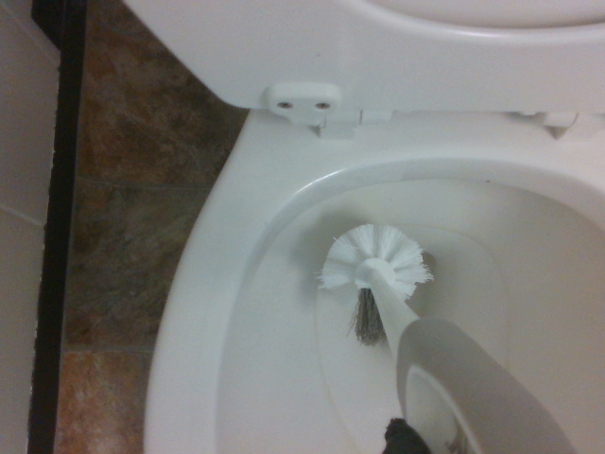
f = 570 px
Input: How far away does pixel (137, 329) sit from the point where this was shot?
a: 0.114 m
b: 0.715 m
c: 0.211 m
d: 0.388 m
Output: b
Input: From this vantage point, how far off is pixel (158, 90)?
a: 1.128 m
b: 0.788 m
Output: b
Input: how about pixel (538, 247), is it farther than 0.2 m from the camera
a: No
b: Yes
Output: b
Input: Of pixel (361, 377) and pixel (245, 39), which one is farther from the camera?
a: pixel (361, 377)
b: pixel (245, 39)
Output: a
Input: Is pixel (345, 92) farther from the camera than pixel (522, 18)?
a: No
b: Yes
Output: b
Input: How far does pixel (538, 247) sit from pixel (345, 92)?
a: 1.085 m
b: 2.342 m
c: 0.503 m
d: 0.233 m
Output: d
